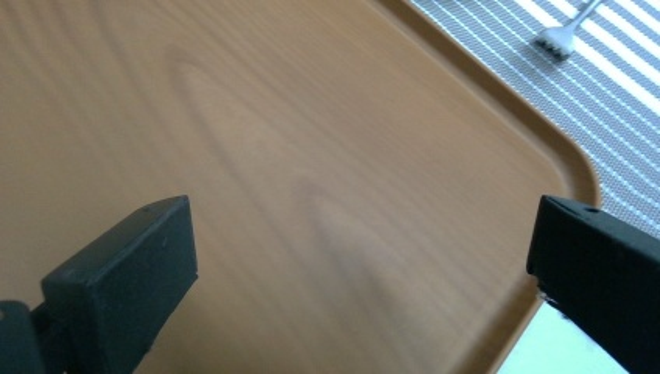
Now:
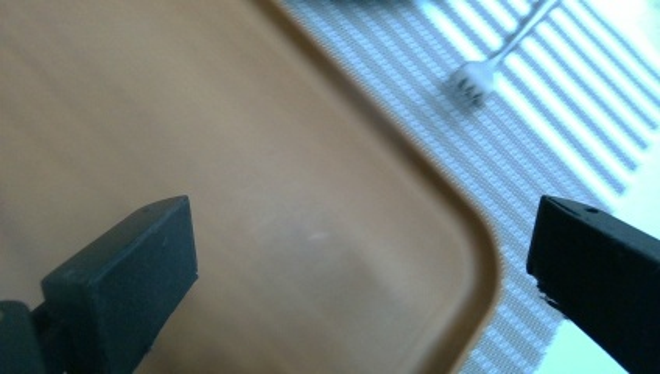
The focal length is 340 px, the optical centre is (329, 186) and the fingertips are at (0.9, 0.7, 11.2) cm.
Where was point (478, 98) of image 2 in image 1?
[559, 57]
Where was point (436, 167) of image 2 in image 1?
[528, 109]
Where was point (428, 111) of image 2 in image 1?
[513, 70]
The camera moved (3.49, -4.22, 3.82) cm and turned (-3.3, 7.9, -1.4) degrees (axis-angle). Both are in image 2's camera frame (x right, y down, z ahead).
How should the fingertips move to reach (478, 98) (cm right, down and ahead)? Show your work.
In image 1: (559, 57)
Lens distortion: small
Without the rotation = (559, 57) rotated by (3.3, -7.9, 1.4) degrees = (503, 50)
Disparity in y = 50 - 98 = -48 px
Pixels from centre = 50 - 186 = -136 px
Depth = (focal length · move down - pixels from centre · move ahead) / disparity = (340 · (-4.22) - (-136) · 3.82) / (-48) = (-1434.8 - (-519.52)) / (-48) = -915.28 / (-48) = 19.1 cm
Right of the camera = (x - centre x) · depth / focal length = (478 - 329) · 19.1 / 340 = 8.4 cm
Down from the camera = (y - centre y) · depth / focal length = (98 - 186) · 19.1 / 340 = -4.9 cm
From the fingertips = (right, down, depth) - fingertips = (8.4, -4.9, 19.1) - (0.9, 0.7, 11.2) = (7.5, -5.6, 7.9) cm
Would the fingertips close on that exact spot? no
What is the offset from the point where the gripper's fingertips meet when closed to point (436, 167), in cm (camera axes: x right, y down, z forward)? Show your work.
In image 1: (528, 109)
Lens distortion: small
Without the rotation = (528, 109) rotated by (3.3, -7.9, 1.4) degrees = (474, 98)
Disparity in y = 98 - 167 = -69 px
Pixels from centre = 98 - 186 = -88 px
Depth = (focal length · move down - pixels from centre · move ahead) / disparity = (340 · (-4.22) - (-88) · 3.82) / (-69) = (-1434.8 - (-336.16)) / (-69) = -1098.64 / (-69) = 15.9 cm
Right of the camera = (x - centre x) · depth / focal length = (436 - 329) · 15.9 / 340 = 5.0 cm
Down from the camera = (y - centre y) · depth / focal length = (167 - 186) · 15.9 / 340 = -0.9 cm
From the fingertips = (right, down, depth) - fingertips = (5.0, -0.9, 15.9) - (0.9, 0.7, 11.2) = (4.1, -1.6, 4.7) cm
Would the fingertips close on that exact spot? no
